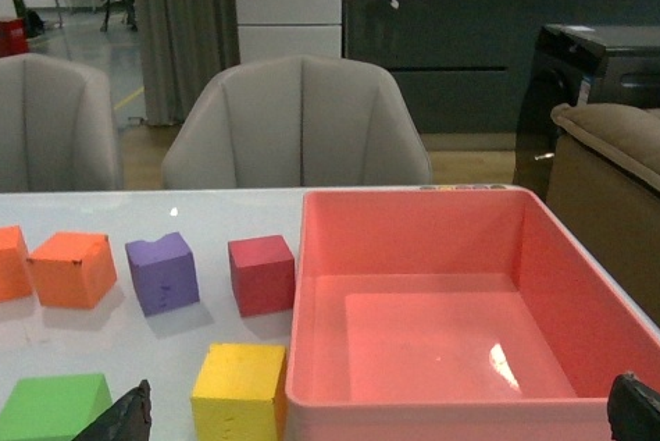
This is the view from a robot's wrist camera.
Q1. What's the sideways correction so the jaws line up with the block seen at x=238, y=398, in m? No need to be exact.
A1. About 0.06 m to the left, I think.

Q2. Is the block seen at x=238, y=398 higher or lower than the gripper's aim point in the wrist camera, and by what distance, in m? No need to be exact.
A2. Nudge it 0.20 m down.

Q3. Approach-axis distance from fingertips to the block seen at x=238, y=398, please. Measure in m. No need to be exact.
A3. 0.21 m.

